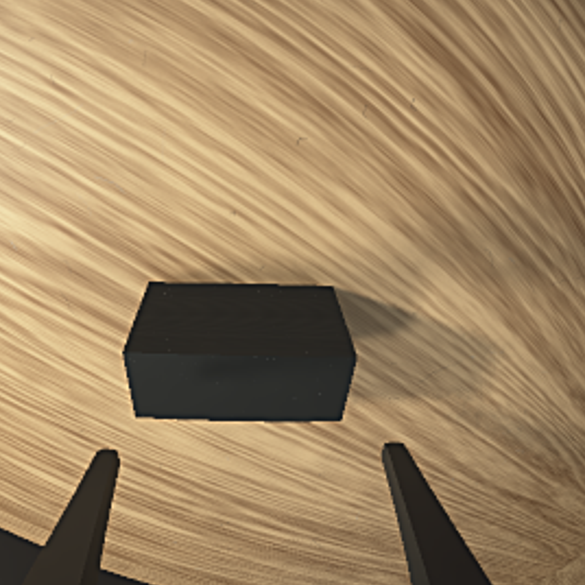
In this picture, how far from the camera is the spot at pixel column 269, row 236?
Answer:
~18.6 cm.
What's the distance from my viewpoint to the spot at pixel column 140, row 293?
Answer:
~19.3 cm.
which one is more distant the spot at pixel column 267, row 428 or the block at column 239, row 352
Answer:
The spot at pixel column 267, row 428.
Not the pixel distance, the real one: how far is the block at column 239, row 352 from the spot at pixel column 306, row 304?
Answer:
~4.5 cm.
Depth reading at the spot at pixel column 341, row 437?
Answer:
~25.8 cm.
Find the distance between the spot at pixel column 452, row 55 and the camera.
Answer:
~15.1 cm.
